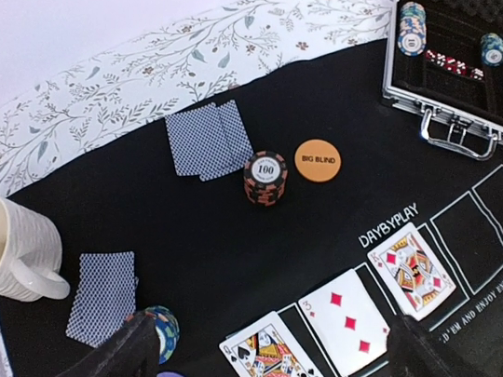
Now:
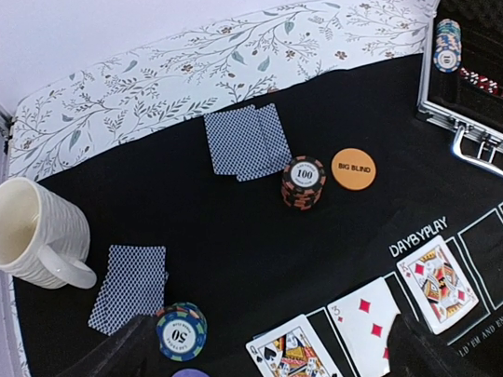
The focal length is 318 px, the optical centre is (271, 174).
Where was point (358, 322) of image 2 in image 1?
[330, 316]
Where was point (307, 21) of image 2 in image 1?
[268, 14]
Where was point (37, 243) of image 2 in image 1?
[8, 258]
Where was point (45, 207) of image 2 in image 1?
[13, 221]
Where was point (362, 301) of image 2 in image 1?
[333, 294]
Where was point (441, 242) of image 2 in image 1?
[413, 229]
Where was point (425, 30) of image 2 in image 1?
[389, 14]
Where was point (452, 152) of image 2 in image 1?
[420, 136]
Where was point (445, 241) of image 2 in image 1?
[417, 228]
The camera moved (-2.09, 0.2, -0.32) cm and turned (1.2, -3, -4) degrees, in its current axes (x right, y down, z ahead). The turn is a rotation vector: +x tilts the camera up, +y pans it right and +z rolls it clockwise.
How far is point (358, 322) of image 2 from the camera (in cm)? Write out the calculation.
Match in image 1: (330, 316)
Lens distortion: too large to triangulate
Depth ≈ 25.9 cm
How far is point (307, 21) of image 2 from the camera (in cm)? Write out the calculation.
Match in image 1: (268, 14)
Lens distortion: too large to triangulate
Depth ≈ 44.6 cm
